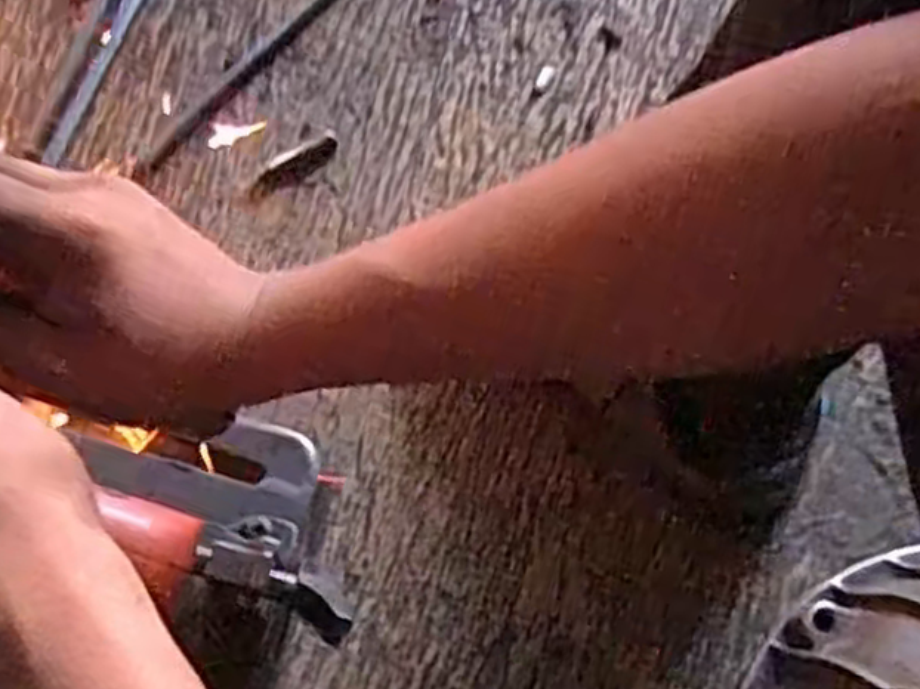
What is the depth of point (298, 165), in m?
0.76
